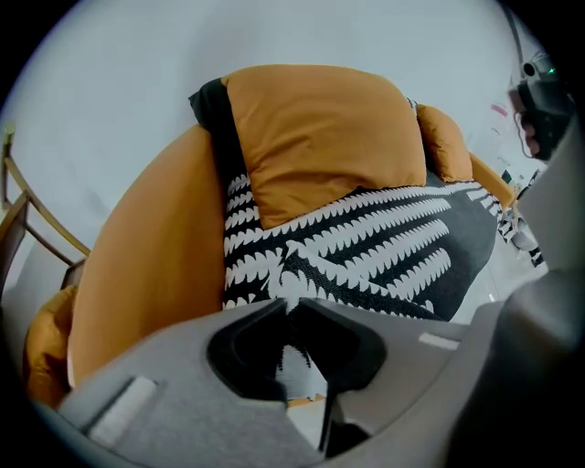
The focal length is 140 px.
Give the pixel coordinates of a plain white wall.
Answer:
(137, 73)

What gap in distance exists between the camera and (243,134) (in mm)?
230

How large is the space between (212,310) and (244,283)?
5.7 centimetres

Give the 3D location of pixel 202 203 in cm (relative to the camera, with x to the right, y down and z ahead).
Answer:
(-14.3, -4.7, 19.4)

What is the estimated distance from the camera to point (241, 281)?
0.624ft

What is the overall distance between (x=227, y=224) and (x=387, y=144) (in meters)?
0.396

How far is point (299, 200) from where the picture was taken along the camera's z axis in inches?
9.77

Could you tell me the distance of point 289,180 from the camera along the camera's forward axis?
0.770 ft

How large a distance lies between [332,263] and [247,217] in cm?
19.4

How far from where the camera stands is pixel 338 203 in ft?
0.943

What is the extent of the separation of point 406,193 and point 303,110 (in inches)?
13.37

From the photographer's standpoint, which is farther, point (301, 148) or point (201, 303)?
point (301, 148)

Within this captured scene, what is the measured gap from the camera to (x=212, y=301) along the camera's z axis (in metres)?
0.153

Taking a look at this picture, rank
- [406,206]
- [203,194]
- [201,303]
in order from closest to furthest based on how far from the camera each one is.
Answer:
1. [201,303]
2. [203,194]
3. [406,206]

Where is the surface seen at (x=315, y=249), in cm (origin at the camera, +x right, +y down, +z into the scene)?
(3.8, 2.9, 22.5)

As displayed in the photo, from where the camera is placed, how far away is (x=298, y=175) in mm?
232

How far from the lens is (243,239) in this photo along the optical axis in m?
0.244

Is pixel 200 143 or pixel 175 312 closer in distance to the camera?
pixel 175 312
